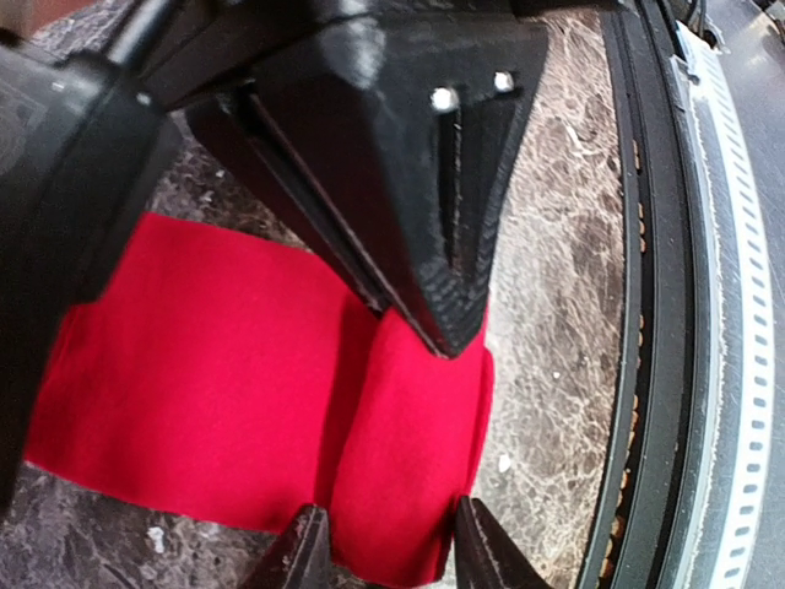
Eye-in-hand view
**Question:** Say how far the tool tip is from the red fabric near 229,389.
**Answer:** 0.052 m

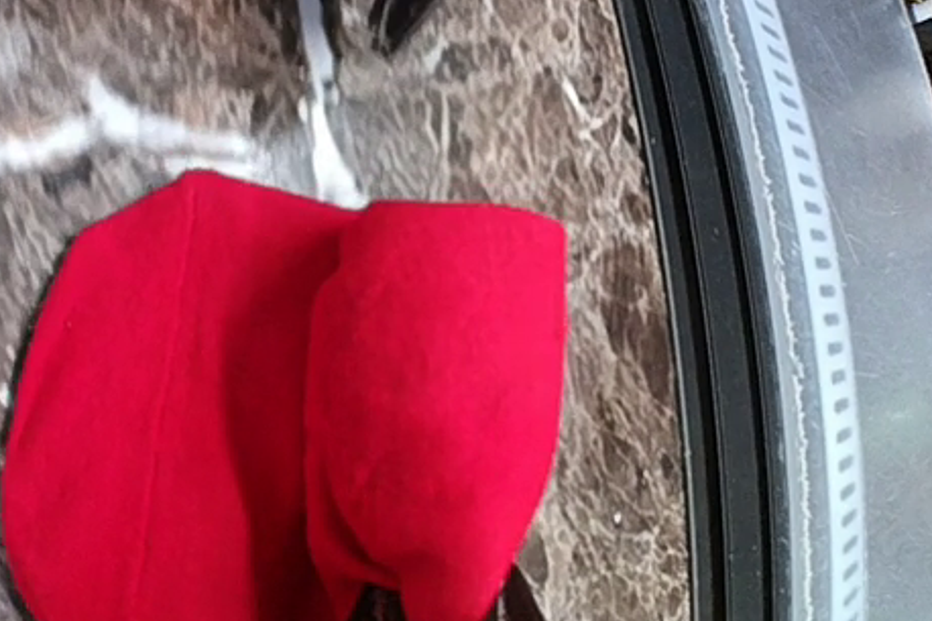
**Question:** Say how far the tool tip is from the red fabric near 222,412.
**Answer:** 0.040 m

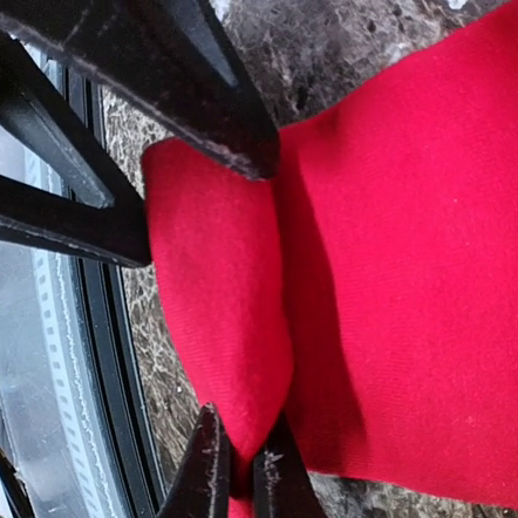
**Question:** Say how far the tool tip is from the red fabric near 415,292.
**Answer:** 0.044 m

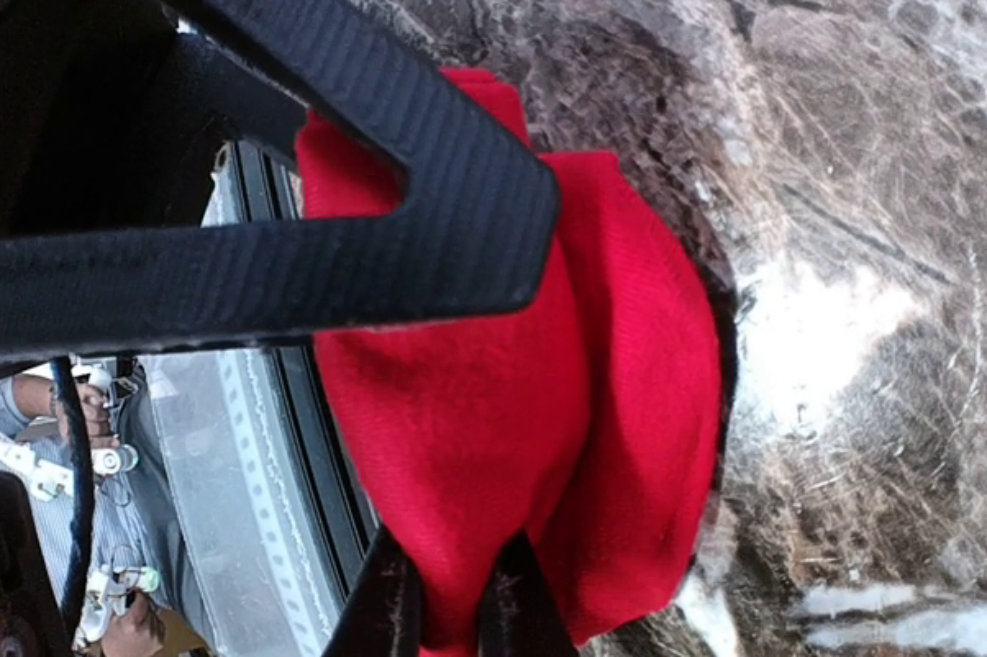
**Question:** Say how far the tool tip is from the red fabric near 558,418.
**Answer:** 0.026 m

